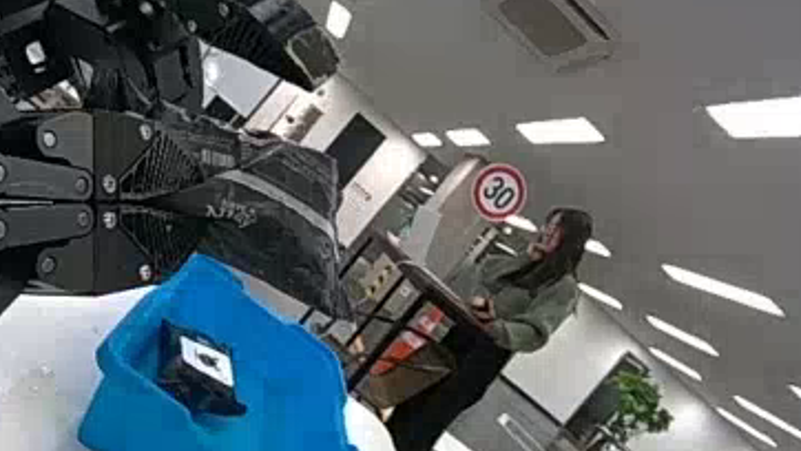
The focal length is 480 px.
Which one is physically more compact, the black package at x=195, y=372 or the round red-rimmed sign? the black package
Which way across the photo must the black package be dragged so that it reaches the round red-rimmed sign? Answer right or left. right
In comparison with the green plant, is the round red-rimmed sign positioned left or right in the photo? left
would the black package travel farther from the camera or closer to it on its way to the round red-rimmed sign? farther
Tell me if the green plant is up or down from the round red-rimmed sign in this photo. down
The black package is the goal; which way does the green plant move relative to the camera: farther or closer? closer
